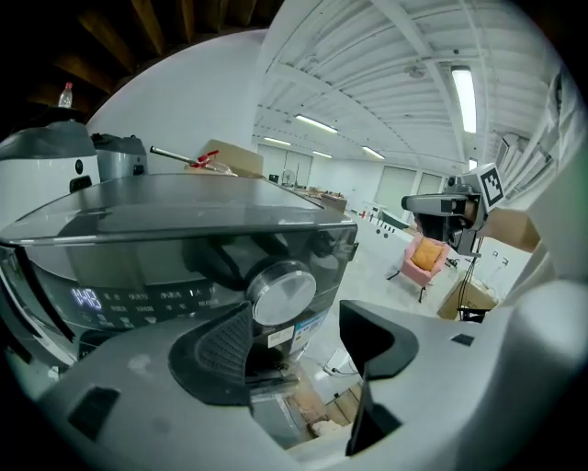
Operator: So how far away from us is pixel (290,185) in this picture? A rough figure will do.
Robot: 544 centimetres
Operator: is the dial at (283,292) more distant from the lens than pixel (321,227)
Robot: no
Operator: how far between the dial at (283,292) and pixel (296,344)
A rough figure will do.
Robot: 17 centimetres
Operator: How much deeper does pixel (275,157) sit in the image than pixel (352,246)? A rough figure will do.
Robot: 481 centimetres
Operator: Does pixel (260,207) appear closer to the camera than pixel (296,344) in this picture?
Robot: yes
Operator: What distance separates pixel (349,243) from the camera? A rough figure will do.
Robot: 16 centimetres
